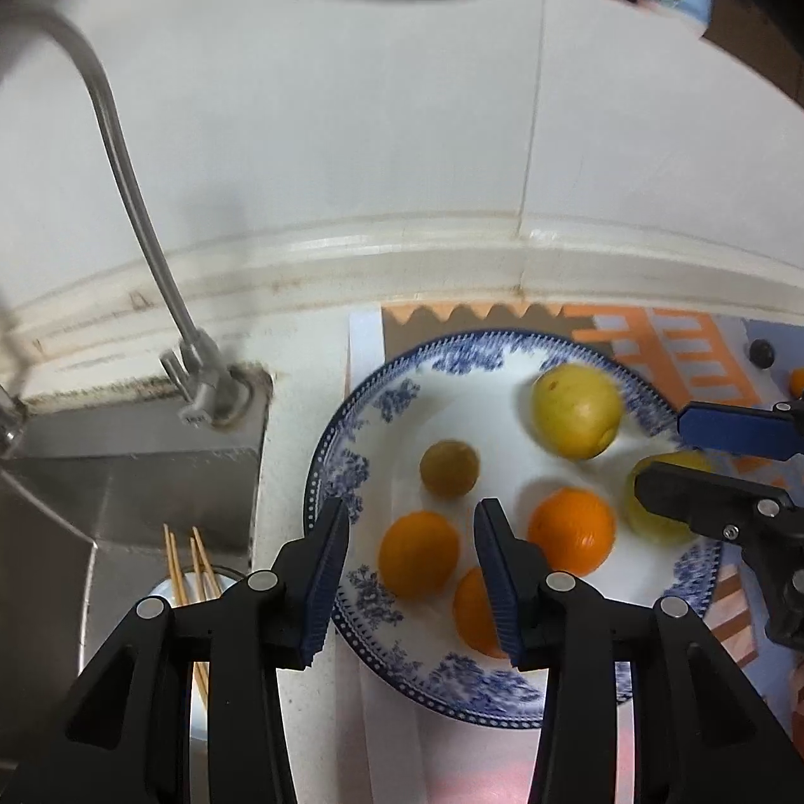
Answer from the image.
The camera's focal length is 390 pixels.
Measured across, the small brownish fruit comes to 2.8cm.
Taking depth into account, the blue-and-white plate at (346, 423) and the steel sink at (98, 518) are 32.5cm apart.
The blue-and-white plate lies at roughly 20.1cm from the camera.
